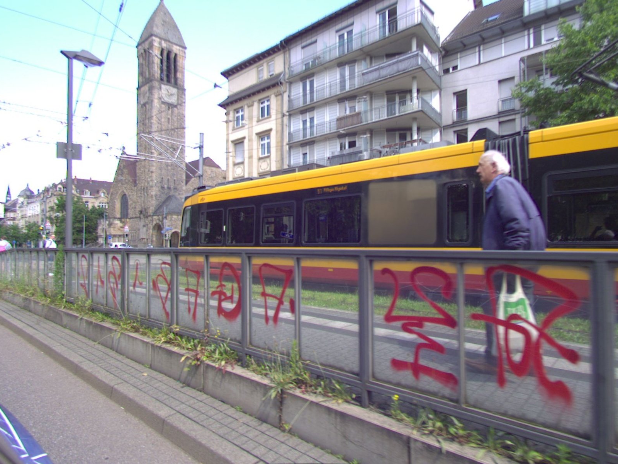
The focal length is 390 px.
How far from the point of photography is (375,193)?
9.19 metres

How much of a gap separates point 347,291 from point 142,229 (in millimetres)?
74313

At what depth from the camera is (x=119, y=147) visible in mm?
19109

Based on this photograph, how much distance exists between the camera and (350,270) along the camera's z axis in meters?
9.54

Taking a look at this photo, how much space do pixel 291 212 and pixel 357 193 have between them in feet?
10.8

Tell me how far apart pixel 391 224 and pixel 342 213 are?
10.2 feet

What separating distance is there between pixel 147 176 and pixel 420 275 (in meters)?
76.7

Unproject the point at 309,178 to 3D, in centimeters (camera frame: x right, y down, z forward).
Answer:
(2, -145, 1066)

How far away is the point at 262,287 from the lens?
38.0 feet

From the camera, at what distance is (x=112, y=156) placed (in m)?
20.2

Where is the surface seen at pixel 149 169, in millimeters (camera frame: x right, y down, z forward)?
(-30875, -11794, 75114)

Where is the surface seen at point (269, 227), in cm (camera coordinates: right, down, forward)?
(-119, -14, 1154)

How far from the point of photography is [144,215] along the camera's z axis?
252 feet

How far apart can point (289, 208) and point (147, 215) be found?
70945 mm

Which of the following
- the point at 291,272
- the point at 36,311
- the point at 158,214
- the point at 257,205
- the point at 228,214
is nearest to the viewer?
the point at 36,311

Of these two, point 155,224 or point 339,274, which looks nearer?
point 339,274

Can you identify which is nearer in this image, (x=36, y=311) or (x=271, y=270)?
(x=36, y=311)

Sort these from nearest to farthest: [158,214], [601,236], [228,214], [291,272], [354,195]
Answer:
[601,236] < [354,195] < [291,272] < [228,214] < [158,214]

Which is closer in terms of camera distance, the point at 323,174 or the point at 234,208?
the point at 323,174

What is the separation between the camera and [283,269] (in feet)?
36.8

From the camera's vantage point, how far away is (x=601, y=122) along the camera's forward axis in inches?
246

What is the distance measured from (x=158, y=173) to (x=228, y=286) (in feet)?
231

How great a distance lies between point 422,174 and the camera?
835cm
